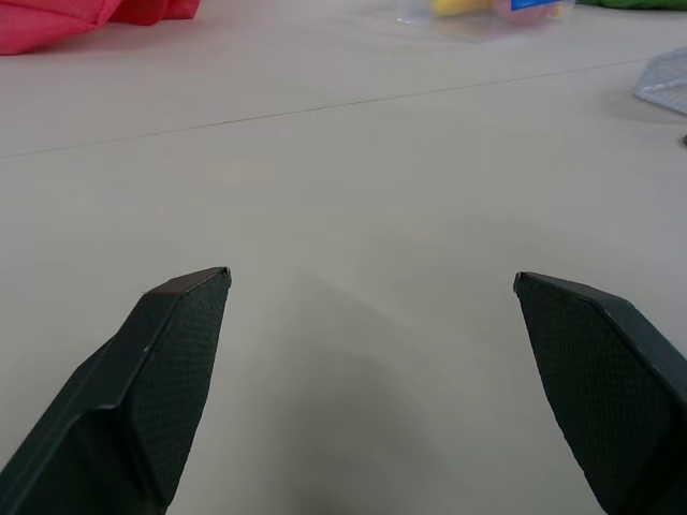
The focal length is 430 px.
Camera distance of the point at (532, 300)?
A. 0.187m
B. 0.094m
Answer: B. 0.094m
Camera distance of the point at (169, 427)?
A. 0.293m
B. 0.179m
C. 0.109m
D. 0.067m
Answer: D. 0.067m
For my depth test, please say which of the point at (362, 359) and the point at (585, 451) is the farther object.
A. the point at (362, 359)
B. the point at (585, 451)
Answer: A. the point at (362, 359)
